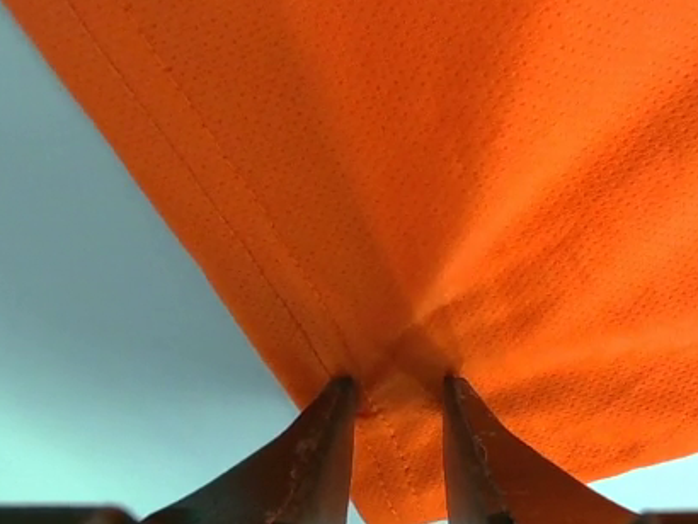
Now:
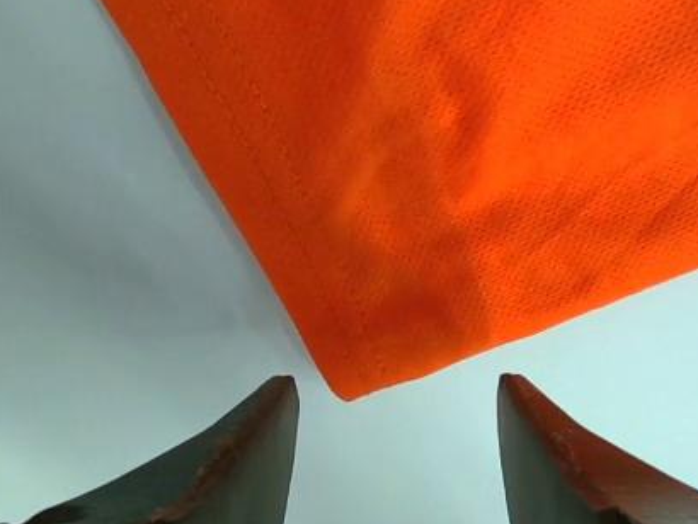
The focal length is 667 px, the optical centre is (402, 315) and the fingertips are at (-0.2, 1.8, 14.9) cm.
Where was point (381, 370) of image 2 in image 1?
[420, 511]
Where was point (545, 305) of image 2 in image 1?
[590, 465]
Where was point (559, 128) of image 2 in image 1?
[621, 326]
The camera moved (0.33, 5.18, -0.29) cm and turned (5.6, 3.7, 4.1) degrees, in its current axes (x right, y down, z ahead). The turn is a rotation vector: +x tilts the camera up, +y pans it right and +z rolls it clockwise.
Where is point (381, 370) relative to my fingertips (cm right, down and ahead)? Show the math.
In image 1: (420, 511)
Lens distortion: small
Without the rotation = (420, 511) rotated by (-5.6, -3.7, -4.1) degrees = (394, 584)
Parallax in y = 584 - 370 = 214 px
Pixels from centre = 584 - 315 = 269 px
Depth = (focal length * move down - pixels from centre * move ahead) / parallax = (667 * 5.18 - 269 * (-0.29)) / 214 = (3455.06 - (-78.01)) / 214 = 3533.07 / 214 = 16.5 cm
Right of the camera = (x - centre x) * depth / focal length = (381 - 402) * 16.5 / 667 = -0.5 cm
Down from the camera = (y - centre y) * depth / focal length = (370 - 315) * 16.5 / 667 = 1.4 cm
Offset = (right, down, depth) - fingertips = (-0.5, 1.4, 16.5) - (-0.2, 1.8, 14.9) = (-0.3, -0.4, 1.6) cm
If I closed now, would that point be between the fingertips? maybe
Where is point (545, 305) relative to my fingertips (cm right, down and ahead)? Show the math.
In image 1: (590, 465)
Lens distortion: small
Without the rotation = (590, 465) rotated by (-5.6, -3.7, -4.1) degrees = (561, 519)
Parallax in y = 519 - 305 = 214 px
Pixels from centre = 519 - 315 = 204 px
Depth = (focal length * move down - pixels from centre * move ahead) / parallax = (667 * 5.18 - 204 * (-0.29)) / 214 = (3455.06 - (-59.16)) / 214 = 3514.22 / 214 = 16.4 cm
Right of the camera = (x - centre x) * depth / focal length = (545 - 402) * 16.4 / 667 = 3.5 cm
Down from the camera = (y - centre y) * depth / focal length = (305 - 315) * 16.4 / 667 = -0.2 cm
Offset = (right, down, depth) - fingertips = (3.5, -0.2, 16.4) - (-0.2, 1.8, 14.9) = (3.7, -2.0, 1.5) cm
If I closed now, would that point be between the fingertips? no
